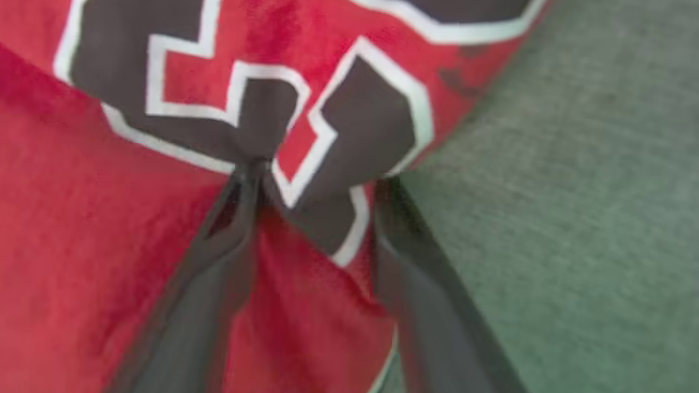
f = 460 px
The camera's distance to the spot at (684,199) comes out to 7.1 cm.
The spot at (597,50) is at a depth of 6.7 cm.
The spot at (614,320) sits 8.2 cm from the camera.
The direct distance between the spot at (597,50) and the spot at (684,199) works out to 2.6 cm.
